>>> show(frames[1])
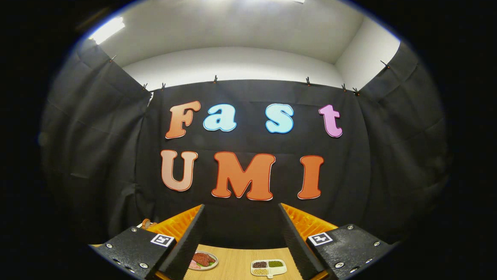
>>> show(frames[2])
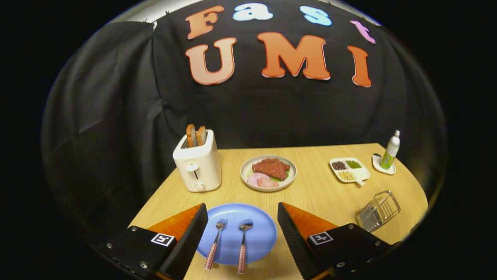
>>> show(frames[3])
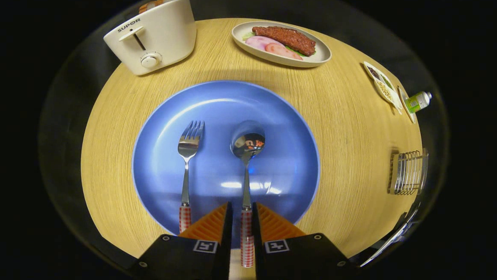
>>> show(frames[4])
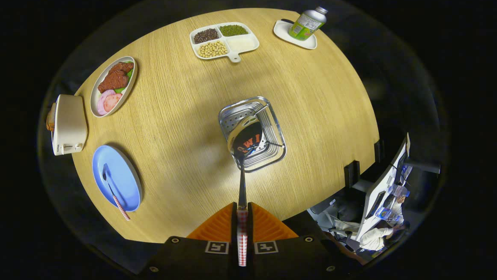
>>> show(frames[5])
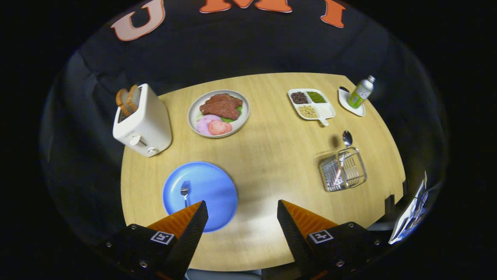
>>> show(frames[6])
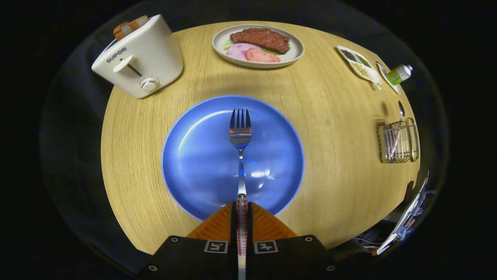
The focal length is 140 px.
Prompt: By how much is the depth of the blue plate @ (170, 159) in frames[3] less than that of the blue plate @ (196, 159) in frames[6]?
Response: 5.0 cm

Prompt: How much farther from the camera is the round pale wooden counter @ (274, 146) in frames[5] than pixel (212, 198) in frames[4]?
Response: 9.7 cm

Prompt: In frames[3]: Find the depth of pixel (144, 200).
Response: 11.5 cm

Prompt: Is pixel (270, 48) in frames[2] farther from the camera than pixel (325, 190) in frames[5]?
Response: Yes

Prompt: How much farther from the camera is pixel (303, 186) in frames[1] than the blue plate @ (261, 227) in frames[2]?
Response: 46.5 cm

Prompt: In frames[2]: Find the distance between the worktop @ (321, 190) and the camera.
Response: 37.6 cm

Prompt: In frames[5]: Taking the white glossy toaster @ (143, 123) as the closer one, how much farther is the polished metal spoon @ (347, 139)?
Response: 6.5 cm

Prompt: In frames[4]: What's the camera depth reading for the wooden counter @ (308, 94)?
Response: 29.2 cm

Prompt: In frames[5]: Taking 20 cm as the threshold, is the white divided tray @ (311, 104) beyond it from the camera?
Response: Yes

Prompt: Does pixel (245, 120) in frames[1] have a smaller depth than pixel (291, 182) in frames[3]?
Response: No

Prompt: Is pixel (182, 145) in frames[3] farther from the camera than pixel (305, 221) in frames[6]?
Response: No

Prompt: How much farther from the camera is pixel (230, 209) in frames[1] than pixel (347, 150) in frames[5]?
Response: 41.0 cm

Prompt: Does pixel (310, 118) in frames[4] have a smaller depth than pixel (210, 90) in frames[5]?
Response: Yes

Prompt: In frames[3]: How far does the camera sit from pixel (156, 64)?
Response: 15.1 cm

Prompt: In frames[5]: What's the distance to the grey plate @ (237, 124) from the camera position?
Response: 41.2 cm

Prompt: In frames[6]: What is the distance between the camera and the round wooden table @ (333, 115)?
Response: 22.5 cm

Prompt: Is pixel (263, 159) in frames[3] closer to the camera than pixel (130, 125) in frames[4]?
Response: Yes

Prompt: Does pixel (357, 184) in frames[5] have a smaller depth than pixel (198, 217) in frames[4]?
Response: Yes

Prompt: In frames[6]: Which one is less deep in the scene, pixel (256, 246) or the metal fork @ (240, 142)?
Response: Pixel (256, 246)

